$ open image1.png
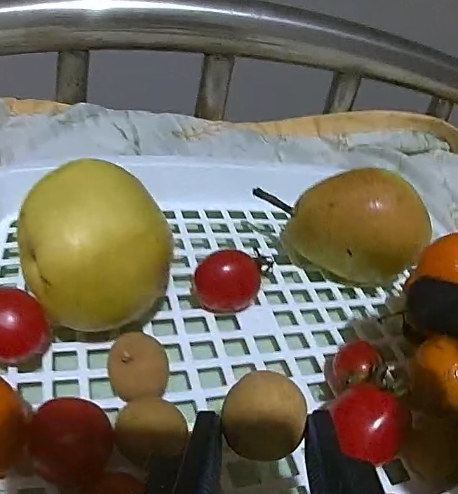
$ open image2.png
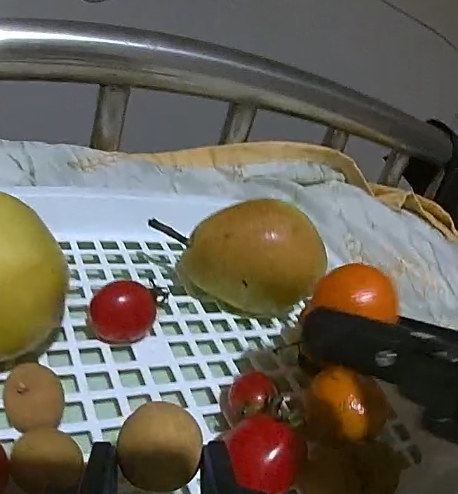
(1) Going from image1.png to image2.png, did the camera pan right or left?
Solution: right
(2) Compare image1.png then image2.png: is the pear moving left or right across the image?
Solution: left
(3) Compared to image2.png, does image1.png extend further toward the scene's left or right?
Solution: left
